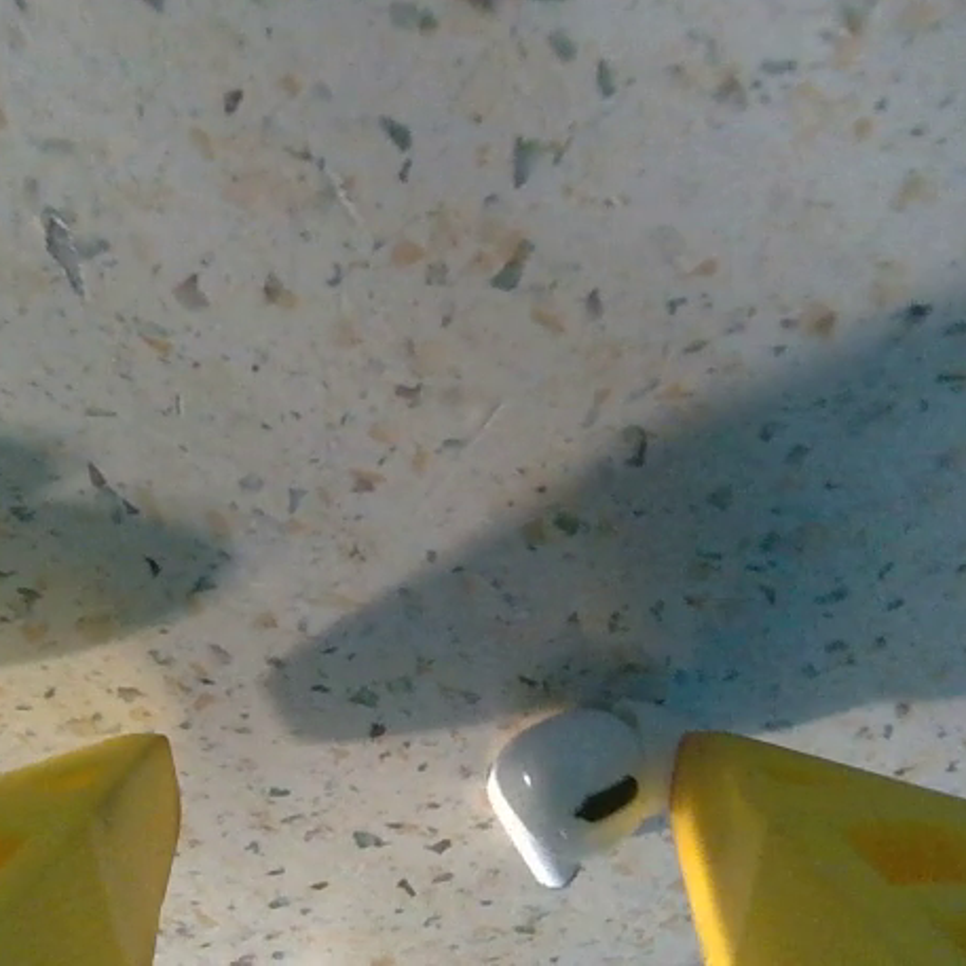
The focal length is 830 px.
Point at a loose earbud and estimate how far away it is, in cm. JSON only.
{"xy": [571, 793], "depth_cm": 9.0}
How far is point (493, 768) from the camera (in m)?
0.099
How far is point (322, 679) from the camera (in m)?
0.094
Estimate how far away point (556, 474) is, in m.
0.081
